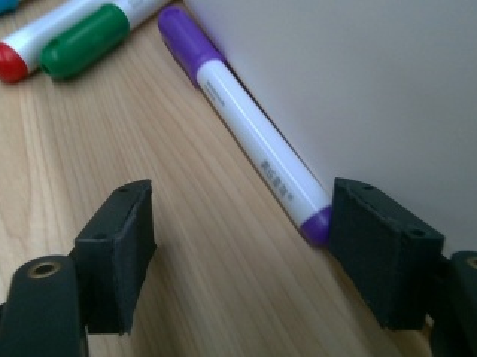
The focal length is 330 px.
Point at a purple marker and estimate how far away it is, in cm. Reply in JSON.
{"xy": [300, 194], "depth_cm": 11.2}
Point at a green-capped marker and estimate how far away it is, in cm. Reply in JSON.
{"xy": [76, 48], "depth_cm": 13.6}
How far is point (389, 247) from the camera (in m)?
0.068
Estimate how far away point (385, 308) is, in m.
0.070
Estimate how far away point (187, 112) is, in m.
0.143
